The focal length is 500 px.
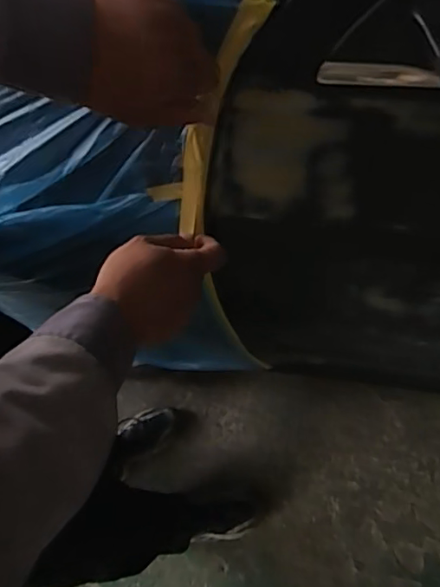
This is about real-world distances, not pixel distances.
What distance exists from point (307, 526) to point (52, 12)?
1085 millimetres

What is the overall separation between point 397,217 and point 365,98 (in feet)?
0.345

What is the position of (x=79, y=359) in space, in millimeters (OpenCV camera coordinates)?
(-101, 52, 378)

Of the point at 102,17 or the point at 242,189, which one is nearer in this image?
the point at 102,17

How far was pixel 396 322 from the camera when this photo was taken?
614mm

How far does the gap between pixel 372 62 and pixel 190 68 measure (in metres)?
0.140

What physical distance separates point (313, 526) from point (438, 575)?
1.031 feet

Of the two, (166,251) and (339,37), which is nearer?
(339,37)

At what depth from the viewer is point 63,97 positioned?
0.400 metres

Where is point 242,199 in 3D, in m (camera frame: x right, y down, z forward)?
(0.025, -0.084, 0.495)

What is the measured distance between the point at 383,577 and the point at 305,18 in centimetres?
110.6

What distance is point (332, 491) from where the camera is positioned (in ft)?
3.703

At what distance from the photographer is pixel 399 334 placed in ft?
2.118

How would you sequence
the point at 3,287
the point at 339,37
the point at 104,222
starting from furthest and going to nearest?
the point at 3,287 → the point at 104,222 → the point at 339,37

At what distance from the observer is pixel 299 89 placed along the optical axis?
17.02 inches

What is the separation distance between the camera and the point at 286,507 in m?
1.125

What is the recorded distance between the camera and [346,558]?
1058 millimetres

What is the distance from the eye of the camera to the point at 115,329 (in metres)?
0.411

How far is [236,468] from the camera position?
1.167m

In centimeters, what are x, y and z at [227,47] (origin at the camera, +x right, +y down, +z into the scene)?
(1.0, -18.6, 42.2)

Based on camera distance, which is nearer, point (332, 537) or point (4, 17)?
point (4, 17)

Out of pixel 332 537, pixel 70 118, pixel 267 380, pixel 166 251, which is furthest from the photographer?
pixel 267 380

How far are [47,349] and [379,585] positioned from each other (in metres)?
1.022
